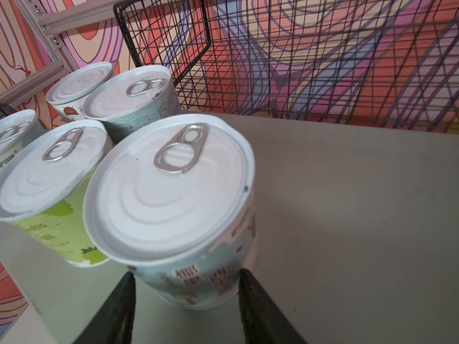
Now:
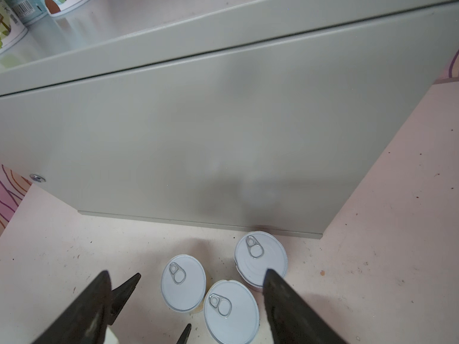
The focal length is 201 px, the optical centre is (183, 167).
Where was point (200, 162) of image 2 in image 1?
out of view
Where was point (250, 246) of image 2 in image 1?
out of view
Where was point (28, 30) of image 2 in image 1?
hidden
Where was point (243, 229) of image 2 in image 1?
out of view
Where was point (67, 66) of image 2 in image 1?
out of view
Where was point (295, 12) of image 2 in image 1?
out of view
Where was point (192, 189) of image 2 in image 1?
out of view
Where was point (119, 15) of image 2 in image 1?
out of view
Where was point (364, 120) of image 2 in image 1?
out of view
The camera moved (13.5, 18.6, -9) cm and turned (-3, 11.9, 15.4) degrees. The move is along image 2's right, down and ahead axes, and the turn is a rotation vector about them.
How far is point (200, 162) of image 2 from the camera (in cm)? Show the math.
Same point in image 1: out of view, so can't triangulate
Estimated depth ≈ 22.8 cm
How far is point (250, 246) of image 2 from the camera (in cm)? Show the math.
Same point in image 1: out of view, so can't triangulate
Estimated depth ≈ 31.1 cm
